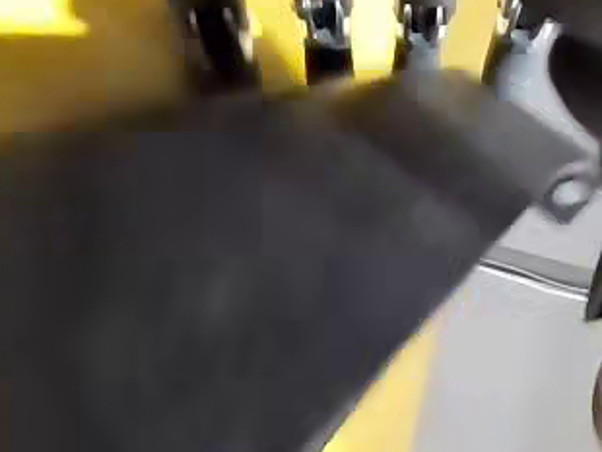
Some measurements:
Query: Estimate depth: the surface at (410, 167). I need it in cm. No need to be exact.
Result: It's roughly 10 cm from the lens.
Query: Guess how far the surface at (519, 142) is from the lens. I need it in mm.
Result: I'd estimate 109 mm.
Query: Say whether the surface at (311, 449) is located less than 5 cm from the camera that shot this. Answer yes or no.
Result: No.
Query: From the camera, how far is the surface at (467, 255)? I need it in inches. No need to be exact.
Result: Close to 4 in.
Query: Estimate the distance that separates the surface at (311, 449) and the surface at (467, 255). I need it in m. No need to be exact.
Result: Roughly 0.04 m in a straight line.
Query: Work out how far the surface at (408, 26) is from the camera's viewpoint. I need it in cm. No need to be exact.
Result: The camera is 17 cm from the surface at (408, 26).
